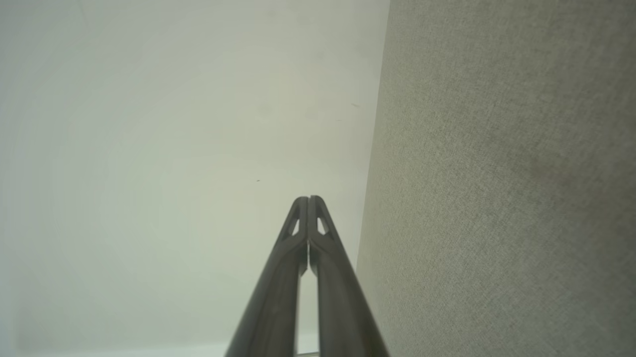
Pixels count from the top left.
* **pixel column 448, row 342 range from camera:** 0.225m
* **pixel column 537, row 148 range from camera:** 0.134m
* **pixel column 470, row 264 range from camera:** 0.192m
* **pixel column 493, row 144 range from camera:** 0.166m
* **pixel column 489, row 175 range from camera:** 0.170m
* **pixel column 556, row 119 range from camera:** 0.123m
